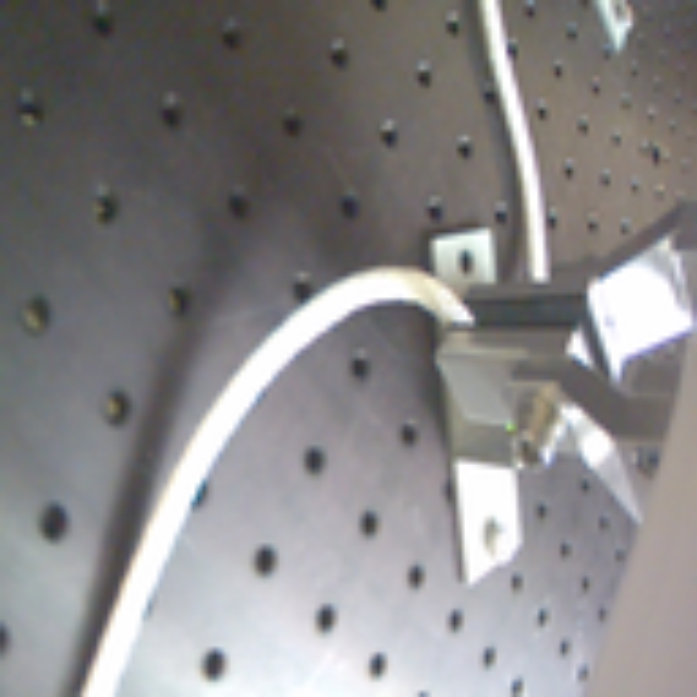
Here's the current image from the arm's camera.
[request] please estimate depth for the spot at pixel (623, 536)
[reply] 25.2 cm
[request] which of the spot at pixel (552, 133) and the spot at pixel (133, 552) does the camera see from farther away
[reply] the spot at pixel (552, 133)
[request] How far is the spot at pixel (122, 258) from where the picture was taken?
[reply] 12.1 cm
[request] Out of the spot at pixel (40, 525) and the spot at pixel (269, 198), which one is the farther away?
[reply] the spot at pixel (269, 198)
